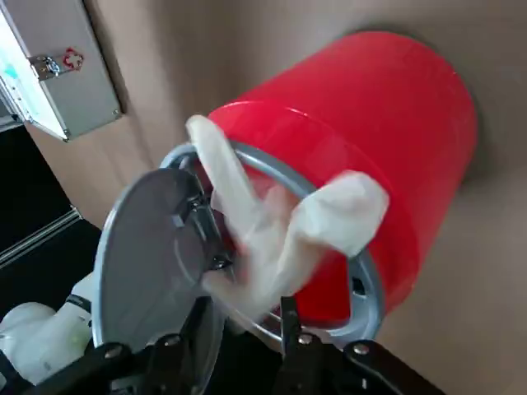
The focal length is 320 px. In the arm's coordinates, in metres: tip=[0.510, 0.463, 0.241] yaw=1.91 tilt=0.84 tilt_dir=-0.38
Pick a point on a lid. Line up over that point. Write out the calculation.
Lid: pixel (158, 243)
Going straight down, the gripper lands at: (270, 283)
Gap right in the image: about -0.061 m
Gap up in the image: about 0.010 m
Image right, in the arm's axes = (cos(yaw), sin(yaw)) = (cos(1.91), sin(1.91)) = (-0.333, 0.943)
Image up, in the arm's axes = (-sin(yaw), cos(yaw)) = (-0.943, -0.333)
Move = gap right * image right + gap up * image up = -0.061 * (-0.333, 0.943) + 0.010 * (-0.943, -0.333) = (0.011, -0.061) m
Goal = tip + move = (0.510, 0.463) + (0.011, -0.061) = (0.521, 0.402) m
Length of the move = sqrt(0.011^2 + (-0.061)^2) = 0.062 m
Lined up to begin with (within 0.02 m)? 0.062 >= 0.02, so no
